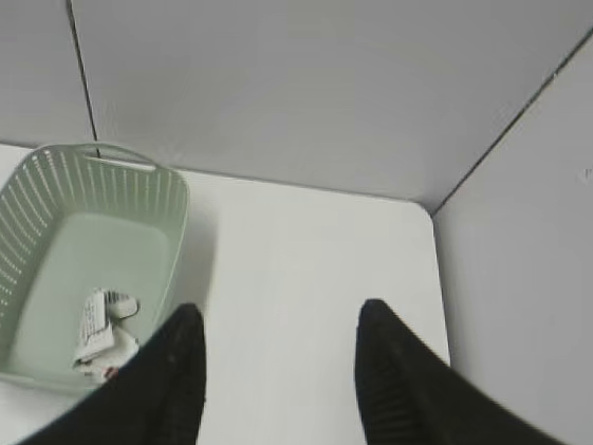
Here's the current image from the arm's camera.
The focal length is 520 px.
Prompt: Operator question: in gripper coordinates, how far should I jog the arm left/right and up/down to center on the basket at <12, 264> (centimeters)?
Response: 23.0 centimeters to the left and 13.7 centimeters down

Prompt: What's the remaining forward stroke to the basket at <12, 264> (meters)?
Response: 0.307 meters

